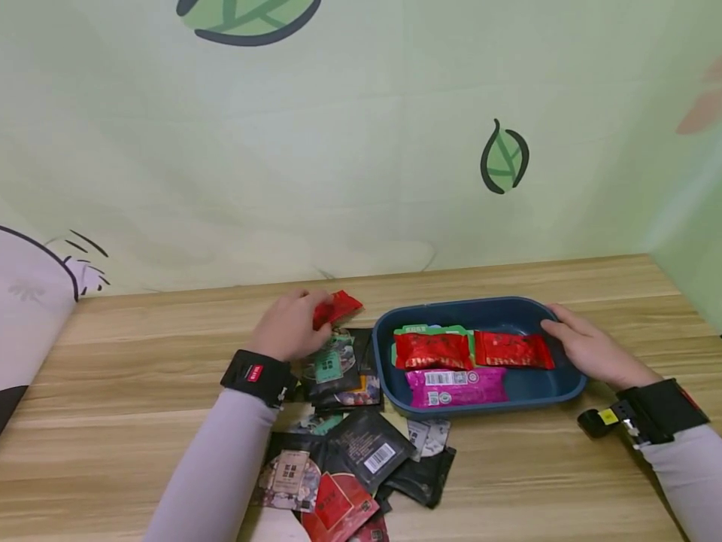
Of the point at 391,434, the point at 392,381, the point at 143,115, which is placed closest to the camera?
the point at 143,115

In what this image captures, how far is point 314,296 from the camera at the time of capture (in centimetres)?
55.2

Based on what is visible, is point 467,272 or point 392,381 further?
point 467,272

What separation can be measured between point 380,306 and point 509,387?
22.1cm

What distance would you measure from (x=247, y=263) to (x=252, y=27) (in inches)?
14.88

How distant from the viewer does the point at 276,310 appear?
0.516 m

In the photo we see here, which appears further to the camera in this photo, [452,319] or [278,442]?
[452,319]

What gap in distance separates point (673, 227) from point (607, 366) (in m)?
0.323

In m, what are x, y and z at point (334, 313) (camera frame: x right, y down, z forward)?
(-0.042, 0.075, 0.607)

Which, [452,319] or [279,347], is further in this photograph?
[452,319]

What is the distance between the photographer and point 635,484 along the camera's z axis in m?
0.434

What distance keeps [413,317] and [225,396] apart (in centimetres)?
27.0

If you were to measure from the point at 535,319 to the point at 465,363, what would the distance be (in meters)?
0.134

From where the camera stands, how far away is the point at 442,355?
1.617ft

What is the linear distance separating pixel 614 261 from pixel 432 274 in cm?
30.2

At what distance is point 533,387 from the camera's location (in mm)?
517

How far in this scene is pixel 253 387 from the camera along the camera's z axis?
17.25 inches

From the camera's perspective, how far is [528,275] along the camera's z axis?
2.182ft

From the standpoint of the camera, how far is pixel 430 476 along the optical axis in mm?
445

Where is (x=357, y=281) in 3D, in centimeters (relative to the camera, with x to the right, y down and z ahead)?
(-0.7, 2.1, 68.2)

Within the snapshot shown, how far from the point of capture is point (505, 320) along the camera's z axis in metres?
0.557

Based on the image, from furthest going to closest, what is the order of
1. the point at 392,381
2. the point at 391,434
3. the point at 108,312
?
the point at 108,312
the point at 392,381
the point at 391,434

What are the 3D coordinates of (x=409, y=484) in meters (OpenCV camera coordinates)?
(0.054, 0.266, 0.438)
